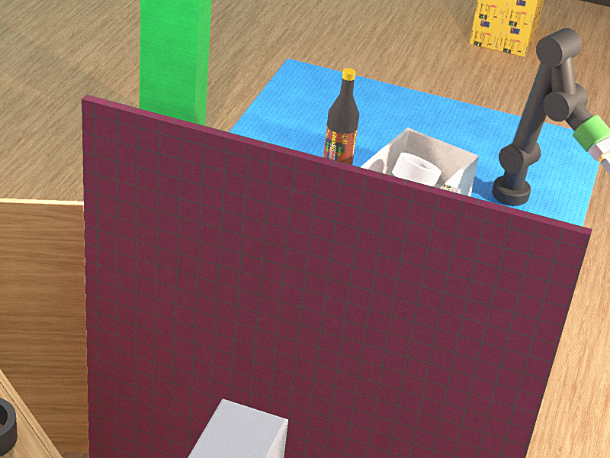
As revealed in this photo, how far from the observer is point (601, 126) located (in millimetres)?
2718

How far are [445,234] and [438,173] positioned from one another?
0.71 m

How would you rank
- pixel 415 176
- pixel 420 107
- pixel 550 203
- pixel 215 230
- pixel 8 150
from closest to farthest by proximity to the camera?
pixel 215 230, pixel 415 176, pixel 550 203, pixel 420 107, pixel 8 150

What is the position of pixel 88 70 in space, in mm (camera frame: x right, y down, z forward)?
(-838, -611, 4587)

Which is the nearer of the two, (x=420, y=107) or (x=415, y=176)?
(x=415, y=176)

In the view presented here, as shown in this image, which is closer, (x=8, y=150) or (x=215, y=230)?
(x=215, y=230)

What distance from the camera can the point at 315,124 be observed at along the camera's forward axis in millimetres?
3184

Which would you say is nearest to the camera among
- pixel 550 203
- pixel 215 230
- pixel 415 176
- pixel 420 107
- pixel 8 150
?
pixel 215 230

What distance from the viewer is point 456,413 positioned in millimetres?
2331

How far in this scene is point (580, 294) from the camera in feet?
12.28

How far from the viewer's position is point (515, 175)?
2.92 m

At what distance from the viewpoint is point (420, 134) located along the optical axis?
295.8cm

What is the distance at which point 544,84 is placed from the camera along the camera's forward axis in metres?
2.76

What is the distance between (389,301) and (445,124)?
3.674ft

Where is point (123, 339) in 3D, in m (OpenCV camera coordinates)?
(-0.386, 0.235, 2.529)

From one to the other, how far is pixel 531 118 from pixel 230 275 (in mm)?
911

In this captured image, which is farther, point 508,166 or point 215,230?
point 508,166

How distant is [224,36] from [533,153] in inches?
90.25

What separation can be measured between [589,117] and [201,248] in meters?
1.00

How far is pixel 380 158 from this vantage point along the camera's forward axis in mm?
2878

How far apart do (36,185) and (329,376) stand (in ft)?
6.12

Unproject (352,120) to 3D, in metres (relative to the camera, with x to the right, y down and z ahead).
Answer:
(0.114, -0.261, 2.853)

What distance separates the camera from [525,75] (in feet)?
16.03
